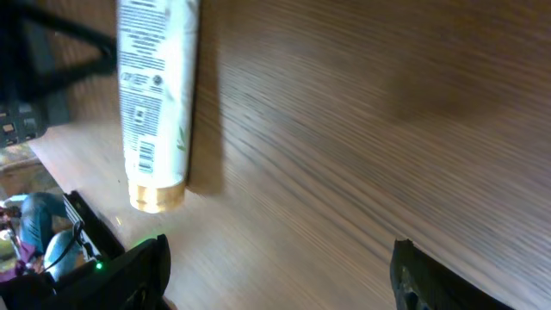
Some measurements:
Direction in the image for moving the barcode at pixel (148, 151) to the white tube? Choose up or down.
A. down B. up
B.
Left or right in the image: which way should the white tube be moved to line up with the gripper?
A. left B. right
B.
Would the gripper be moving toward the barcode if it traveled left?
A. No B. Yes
B.
